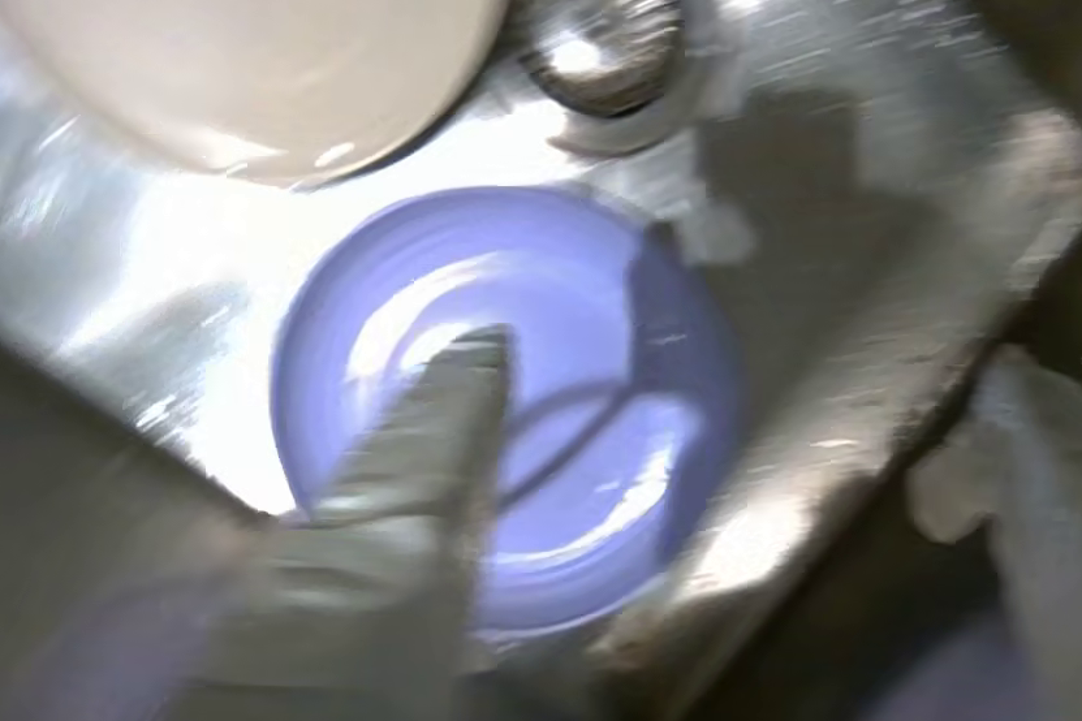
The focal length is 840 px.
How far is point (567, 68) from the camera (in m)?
0.372
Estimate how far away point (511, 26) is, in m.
0.368
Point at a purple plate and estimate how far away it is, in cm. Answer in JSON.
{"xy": [569, 357], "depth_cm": 37.2}
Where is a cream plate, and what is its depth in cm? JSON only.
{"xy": [249, 39], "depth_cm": 32.8}
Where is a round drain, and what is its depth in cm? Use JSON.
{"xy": [600, 25], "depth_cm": 37.1}
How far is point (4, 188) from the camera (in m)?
0.336
